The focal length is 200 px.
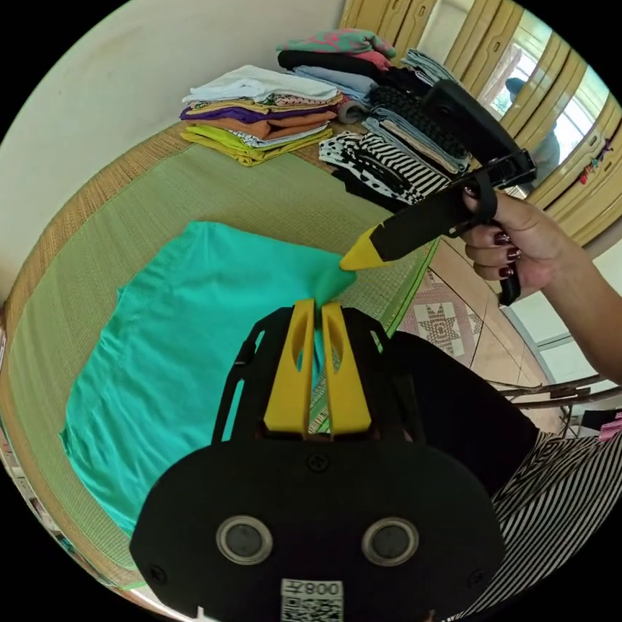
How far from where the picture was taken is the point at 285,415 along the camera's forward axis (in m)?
0.065

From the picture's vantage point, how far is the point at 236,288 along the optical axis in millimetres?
306

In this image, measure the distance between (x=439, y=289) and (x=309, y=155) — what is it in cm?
107.1

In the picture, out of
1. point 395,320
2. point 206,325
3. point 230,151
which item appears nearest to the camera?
point 206,325

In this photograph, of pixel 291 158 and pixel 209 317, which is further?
pixel 291 158

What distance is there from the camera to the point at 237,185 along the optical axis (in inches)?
16.51

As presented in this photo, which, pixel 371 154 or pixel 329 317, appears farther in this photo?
pixel 371 154

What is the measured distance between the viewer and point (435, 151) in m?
0.525

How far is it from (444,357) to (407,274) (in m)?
0.188

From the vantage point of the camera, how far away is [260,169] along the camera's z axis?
0.449 m

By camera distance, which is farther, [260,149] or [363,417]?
[260,149]

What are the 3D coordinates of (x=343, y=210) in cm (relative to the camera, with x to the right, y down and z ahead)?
(7.5, -23.8, 44.0)

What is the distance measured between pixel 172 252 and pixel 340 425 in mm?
397

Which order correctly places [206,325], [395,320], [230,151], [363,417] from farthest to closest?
[230,151] → [395,320] → [206,325] → [363,417]

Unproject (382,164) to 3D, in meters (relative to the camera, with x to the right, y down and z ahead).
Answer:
(0.192, -0.395, 0.441)

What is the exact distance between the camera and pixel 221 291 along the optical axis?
0.301 meters

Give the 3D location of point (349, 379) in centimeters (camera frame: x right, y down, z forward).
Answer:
(1.5, 2.7, 7.6)

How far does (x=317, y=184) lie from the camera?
17.95 inches

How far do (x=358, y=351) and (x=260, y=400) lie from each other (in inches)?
1.81

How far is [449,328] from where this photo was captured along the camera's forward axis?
41.32 inches

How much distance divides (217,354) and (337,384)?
25.0 centimetres

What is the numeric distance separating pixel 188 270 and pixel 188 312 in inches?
2.98

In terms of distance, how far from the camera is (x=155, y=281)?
301 millimetres
